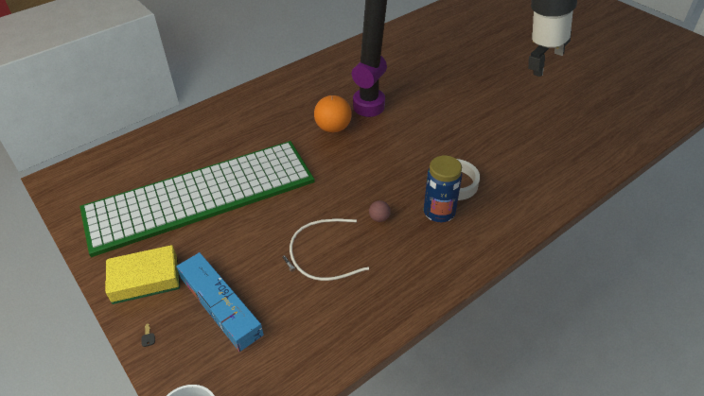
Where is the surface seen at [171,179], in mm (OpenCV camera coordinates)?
(-358, -38, 1141)

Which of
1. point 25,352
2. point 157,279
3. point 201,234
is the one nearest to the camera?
point 157,279

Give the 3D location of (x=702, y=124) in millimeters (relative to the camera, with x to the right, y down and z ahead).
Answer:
(771, -163, 1276)

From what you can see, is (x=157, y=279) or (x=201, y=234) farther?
(x=201, y=234)

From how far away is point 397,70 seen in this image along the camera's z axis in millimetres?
1424

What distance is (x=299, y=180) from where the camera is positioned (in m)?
1.139

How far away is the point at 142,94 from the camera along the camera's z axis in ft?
8.709

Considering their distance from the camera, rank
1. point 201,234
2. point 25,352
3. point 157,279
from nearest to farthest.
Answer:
point 157,279 → point 201,234 → point 25,352

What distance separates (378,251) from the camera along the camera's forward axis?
1.029m

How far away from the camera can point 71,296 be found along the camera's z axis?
6.711 ft

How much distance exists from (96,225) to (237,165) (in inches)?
11.33

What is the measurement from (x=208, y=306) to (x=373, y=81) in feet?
1.925

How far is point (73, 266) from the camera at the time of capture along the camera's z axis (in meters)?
1.013

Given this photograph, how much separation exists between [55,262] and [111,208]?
4.168ft

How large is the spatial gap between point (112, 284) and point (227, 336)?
0.700ft

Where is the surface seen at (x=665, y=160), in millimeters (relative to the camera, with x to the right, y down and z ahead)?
(1352, -164, 2501)

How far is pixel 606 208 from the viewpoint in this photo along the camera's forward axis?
2.310 meters

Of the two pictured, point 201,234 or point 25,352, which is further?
point 25,352

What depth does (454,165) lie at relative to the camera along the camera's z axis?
100.4 cm

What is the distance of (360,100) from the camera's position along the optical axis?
128.2cm

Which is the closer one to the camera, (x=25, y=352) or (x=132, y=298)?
(x=132, y=298)

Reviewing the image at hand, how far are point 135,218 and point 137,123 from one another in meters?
1.810

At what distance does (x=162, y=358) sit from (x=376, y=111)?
687mm
